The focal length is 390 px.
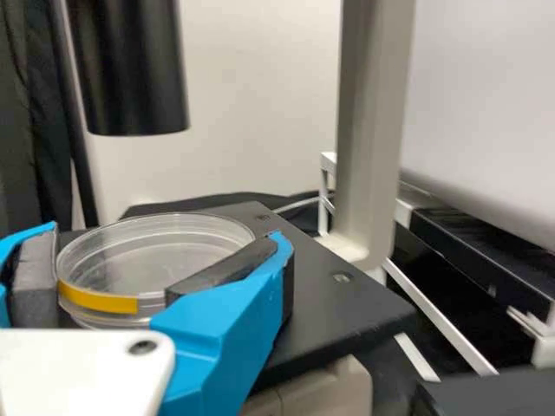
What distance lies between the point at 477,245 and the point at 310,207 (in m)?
0.57

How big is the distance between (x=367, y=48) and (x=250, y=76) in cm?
72.5

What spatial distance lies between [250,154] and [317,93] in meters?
0.22

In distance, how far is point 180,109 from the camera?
17.0cm

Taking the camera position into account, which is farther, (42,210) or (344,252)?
(42,210)

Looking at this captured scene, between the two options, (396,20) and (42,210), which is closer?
(396,20)

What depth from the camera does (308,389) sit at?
8.23 inches

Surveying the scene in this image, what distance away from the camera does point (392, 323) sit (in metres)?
0.17

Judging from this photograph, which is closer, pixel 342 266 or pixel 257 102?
pixel 342 266

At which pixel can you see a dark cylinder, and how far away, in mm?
[131, 69], 153 mm

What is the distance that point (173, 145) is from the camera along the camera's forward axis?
92.4cm

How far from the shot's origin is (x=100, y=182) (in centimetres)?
91.8

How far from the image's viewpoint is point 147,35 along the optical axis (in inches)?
5.98

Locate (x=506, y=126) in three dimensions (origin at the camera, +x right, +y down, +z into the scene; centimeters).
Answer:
(16.7, -5.7, 28.3)

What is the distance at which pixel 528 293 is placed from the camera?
255mm

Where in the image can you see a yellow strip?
(107, 302)

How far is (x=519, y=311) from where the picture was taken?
261 millimetres

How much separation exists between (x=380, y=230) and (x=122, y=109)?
0.17 metres

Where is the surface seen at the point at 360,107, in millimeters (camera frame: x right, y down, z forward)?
(51, -59, 234)
